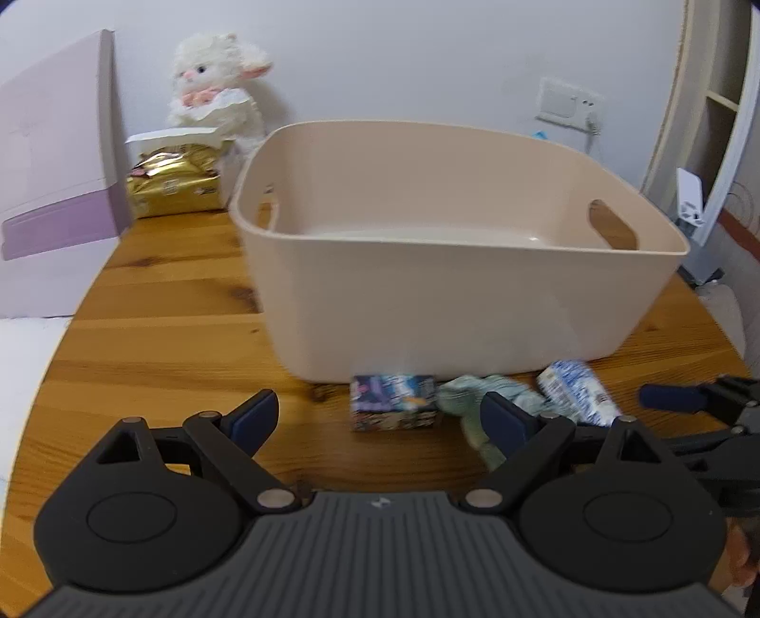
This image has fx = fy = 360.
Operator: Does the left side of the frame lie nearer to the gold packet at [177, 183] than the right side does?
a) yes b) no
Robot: a
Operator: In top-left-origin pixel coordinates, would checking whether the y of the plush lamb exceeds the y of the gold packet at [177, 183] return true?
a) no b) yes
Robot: a
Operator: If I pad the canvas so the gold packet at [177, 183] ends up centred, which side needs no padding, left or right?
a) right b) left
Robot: a
